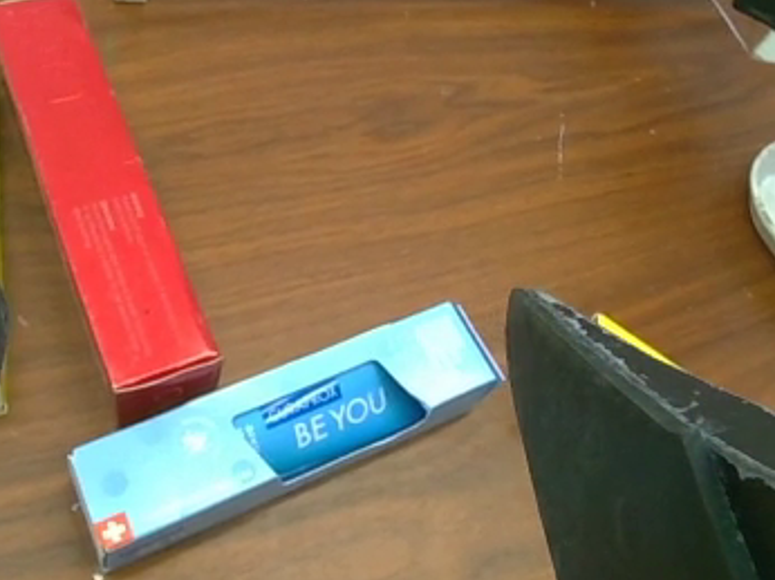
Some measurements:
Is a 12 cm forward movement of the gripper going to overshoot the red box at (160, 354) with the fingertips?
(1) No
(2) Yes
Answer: (2)
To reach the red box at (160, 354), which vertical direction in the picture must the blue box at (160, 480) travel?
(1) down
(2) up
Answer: (2)
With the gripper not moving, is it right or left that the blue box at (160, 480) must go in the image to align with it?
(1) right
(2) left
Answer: (1)
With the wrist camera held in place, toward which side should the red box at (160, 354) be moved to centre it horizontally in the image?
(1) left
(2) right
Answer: (2)
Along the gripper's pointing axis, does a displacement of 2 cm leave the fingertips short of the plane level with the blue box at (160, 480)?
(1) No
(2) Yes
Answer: (2)
